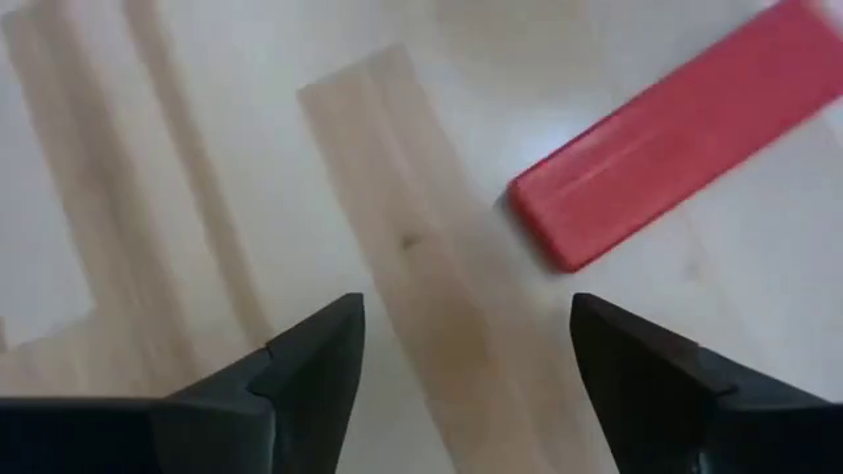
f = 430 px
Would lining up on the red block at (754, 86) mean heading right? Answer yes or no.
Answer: yes
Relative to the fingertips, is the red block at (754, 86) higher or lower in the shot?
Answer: higher
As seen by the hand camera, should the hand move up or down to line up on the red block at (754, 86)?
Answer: up
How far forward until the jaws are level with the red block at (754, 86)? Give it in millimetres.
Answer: about 25 mm
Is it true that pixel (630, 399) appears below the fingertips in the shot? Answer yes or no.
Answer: yes
